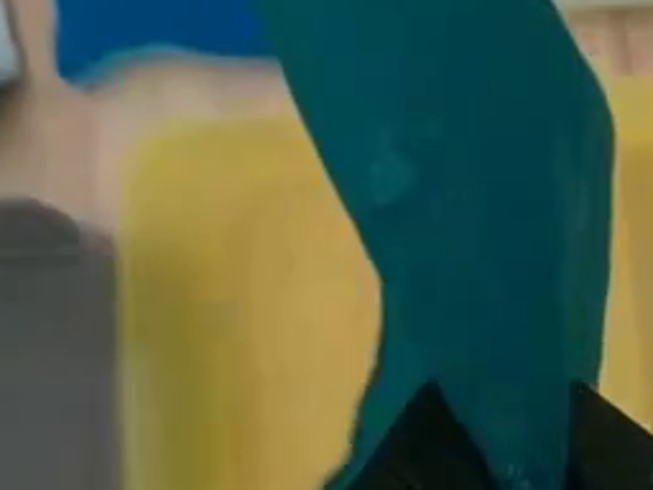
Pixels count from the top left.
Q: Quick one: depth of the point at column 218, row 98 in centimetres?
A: ~30.2 centimeters.
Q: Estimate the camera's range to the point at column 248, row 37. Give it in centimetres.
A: ~28.2 centimeters.
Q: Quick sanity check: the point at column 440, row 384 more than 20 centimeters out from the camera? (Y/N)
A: N.
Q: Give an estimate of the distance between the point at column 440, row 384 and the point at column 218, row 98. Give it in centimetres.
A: ~22.7 centimeters.
